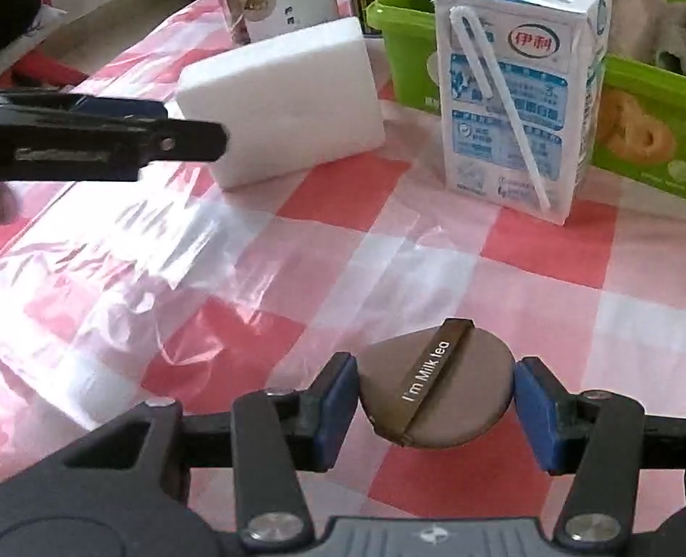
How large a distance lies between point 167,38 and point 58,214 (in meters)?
0.269

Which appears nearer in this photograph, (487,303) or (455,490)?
(455,490)

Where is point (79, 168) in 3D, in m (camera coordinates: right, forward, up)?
(-0.094, 0.171, 0.036)

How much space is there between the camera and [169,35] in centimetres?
50.4

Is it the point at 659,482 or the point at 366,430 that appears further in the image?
the point at 366,430

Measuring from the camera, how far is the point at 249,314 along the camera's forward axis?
229mm

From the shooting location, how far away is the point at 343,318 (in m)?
0.218

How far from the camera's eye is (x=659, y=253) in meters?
0.206

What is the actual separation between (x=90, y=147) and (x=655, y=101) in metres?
0.230

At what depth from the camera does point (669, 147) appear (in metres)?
0.212

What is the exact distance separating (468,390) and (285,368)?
9.2cm

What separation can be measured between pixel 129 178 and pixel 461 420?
0.469 ft

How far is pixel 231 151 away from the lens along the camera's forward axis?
0.273 metres

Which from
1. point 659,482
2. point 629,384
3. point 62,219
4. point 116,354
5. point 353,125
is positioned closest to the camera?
point 659,482

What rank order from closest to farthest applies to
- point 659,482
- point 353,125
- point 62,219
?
point 659,482
point 353,125
point 62,219

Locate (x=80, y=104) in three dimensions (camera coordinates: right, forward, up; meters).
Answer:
(-0.107, 0.189, 0.066)

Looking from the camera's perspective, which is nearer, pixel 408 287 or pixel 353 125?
pixel 408 287

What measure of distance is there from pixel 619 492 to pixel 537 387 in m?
0.047

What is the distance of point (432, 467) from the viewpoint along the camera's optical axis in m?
0.169

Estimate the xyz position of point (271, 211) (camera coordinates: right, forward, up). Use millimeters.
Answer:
(-37, 274, 34)

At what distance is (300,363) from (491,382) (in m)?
0.092

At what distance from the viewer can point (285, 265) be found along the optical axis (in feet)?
0.804

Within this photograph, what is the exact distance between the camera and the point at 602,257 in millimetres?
211
